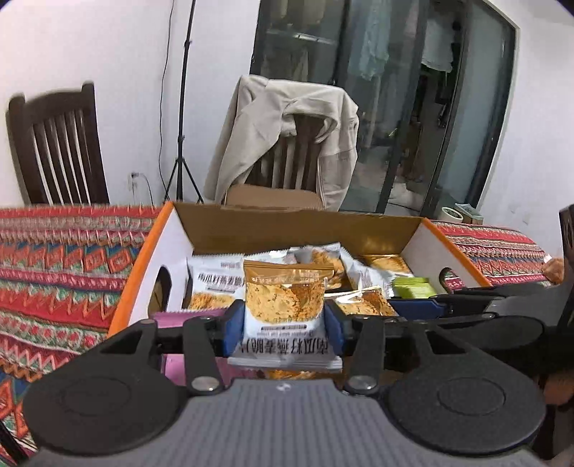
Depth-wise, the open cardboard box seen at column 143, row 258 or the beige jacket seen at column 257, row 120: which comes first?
open cardboard box

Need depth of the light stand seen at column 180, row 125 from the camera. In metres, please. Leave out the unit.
1.34

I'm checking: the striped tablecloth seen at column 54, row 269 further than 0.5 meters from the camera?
no

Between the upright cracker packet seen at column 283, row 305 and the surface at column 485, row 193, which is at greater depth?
surface at column 485, row 193

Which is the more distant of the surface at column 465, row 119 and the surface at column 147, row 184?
surface at column 465, row 119

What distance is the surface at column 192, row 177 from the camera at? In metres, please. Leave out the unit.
1.58

